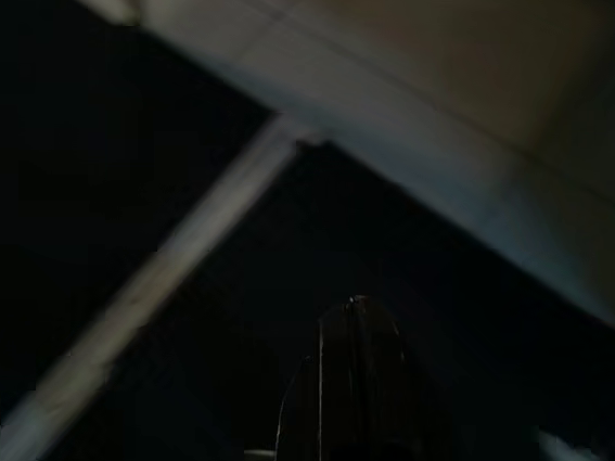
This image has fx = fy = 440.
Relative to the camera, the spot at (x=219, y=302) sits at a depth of 44.1 centimeters.
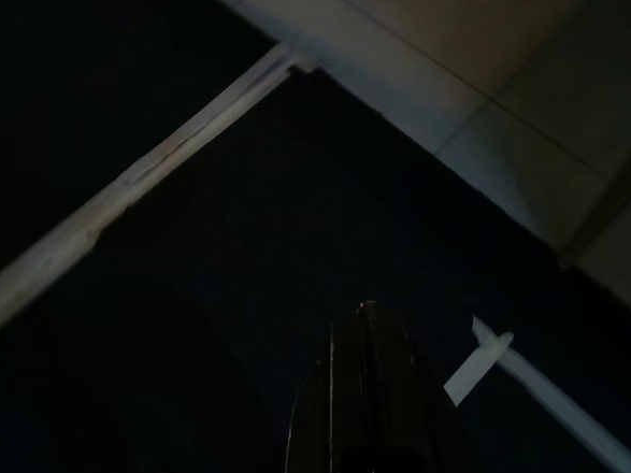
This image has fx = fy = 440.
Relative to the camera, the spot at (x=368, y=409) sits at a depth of 7.4 centimeters.
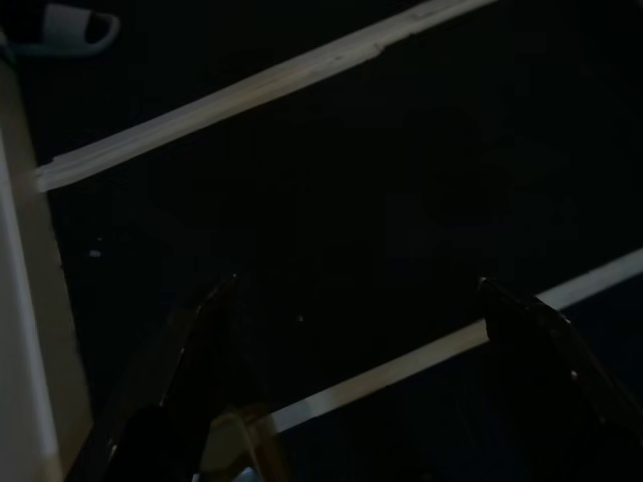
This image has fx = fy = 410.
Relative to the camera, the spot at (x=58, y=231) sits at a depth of 31.8 centimeters.
